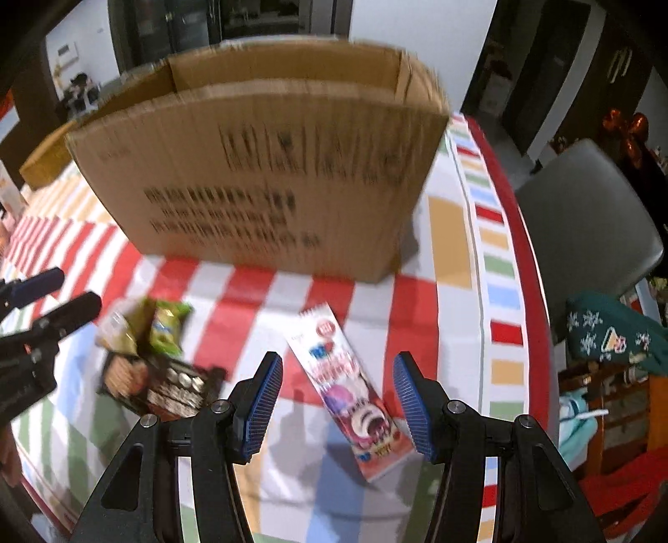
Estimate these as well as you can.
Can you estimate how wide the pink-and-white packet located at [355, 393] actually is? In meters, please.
0.03 m
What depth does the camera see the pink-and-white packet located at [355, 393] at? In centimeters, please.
16 cm
